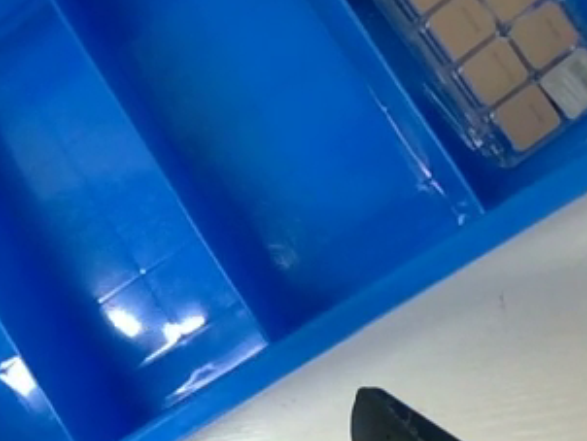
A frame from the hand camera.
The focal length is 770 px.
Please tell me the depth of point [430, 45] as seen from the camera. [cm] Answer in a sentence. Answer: From the viewpoint of this photo, point [430, 45] is 29.9 centimeters away.
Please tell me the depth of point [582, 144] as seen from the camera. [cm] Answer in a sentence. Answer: From the viewpoint of this photo, point [582, 144] is 29.7 centimeters away.
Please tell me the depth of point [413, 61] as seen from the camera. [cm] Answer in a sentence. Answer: From the viewpoint of this photo, point [413, 61] is 31.5 centimeters away.
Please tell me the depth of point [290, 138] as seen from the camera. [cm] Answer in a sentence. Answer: From the viewpoint of this photo, point [290, 138] is 32.1 centimeters away.
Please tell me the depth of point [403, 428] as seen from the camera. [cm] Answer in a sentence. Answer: From the viewpoint of this photo, point [403, 428] is 11.8 centimeters away.
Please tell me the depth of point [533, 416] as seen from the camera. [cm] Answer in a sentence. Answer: From the viewpoint of this photo, point [533, 416] is 30.9 centimeters away.
